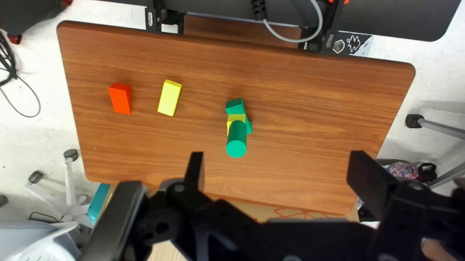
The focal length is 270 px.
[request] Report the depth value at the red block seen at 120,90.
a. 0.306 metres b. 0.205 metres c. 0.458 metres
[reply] c
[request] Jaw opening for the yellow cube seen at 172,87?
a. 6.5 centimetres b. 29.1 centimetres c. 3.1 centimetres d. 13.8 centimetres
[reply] c
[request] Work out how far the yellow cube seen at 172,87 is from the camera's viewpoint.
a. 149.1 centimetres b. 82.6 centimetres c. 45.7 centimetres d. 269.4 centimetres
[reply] c
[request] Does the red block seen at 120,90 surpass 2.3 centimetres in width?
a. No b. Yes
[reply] b
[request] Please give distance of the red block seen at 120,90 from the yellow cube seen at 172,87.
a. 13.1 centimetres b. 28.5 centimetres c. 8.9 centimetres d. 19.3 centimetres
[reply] c
